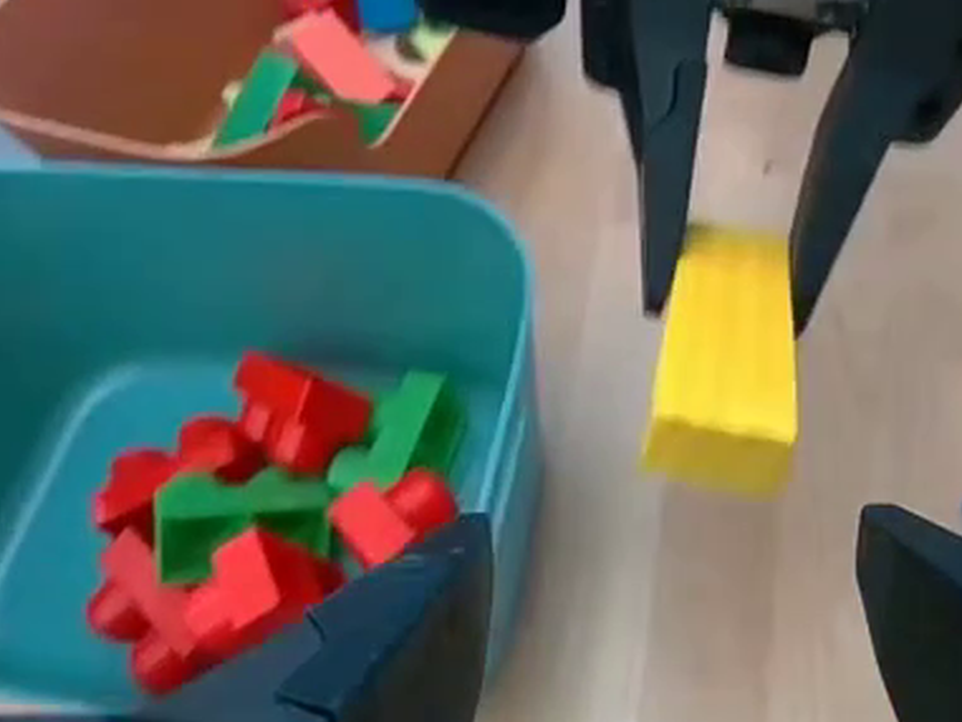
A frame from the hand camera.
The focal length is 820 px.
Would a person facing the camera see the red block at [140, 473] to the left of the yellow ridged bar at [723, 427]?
No

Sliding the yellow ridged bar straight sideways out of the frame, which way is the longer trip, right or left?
Left

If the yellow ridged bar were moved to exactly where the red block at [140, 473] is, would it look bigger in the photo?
No

